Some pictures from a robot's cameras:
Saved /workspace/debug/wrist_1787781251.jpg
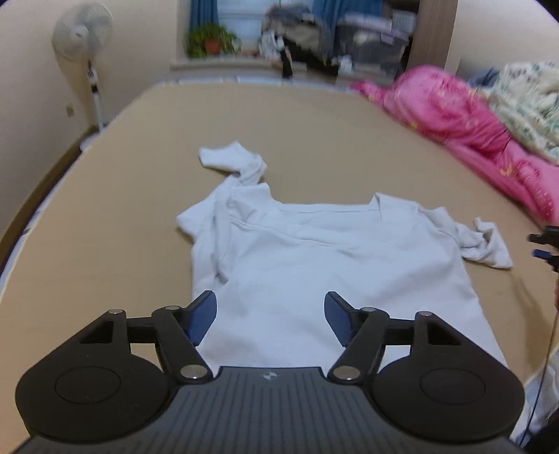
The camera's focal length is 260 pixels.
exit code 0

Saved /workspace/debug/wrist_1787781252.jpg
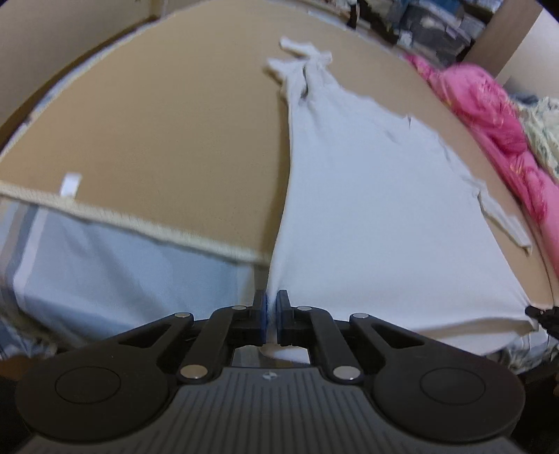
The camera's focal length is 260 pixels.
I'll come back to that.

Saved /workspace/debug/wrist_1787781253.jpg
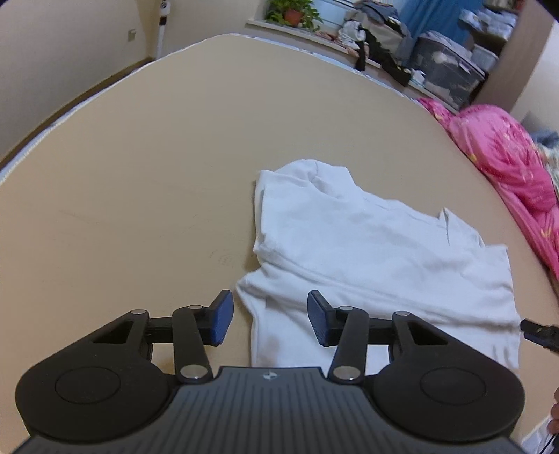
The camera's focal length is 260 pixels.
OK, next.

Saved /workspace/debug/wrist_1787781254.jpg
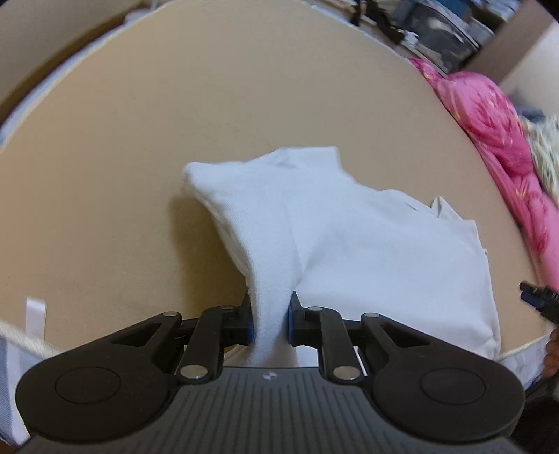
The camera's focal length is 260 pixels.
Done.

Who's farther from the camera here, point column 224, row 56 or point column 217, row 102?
point column 224, row 56

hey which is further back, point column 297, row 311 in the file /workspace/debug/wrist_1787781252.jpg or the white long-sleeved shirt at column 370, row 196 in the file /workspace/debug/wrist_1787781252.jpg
the white long-sleeved shirt at column 370, row 196 in the file /workspace/debug/wrist_1787781252.jpg

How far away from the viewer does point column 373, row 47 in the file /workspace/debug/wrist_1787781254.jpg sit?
38.0 inches

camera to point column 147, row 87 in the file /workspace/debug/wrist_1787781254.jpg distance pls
12.2 inches

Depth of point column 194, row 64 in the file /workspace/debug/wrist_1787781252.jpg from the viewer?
15.6 inches

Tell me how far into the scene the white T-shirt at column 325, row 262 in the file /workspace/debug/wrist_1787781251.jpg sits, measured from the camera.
14.8 inches

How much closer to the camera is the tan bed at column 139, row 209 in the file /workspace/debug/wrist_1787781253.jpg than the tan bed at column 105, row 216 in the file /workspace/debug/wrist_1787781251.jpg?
5.9 inches

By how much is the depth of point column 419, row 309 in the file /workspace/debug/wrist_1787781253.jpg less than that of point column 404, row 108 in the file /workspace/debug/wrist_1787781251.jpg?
30.5 inches

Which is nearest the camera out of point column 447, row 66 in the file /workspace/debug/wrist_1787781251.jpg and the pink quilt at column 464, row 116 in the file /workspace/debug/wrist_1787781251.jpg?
the pink quilt at column 464, row 116 in the file /workspace/debug/wrist_1787781251.jpg

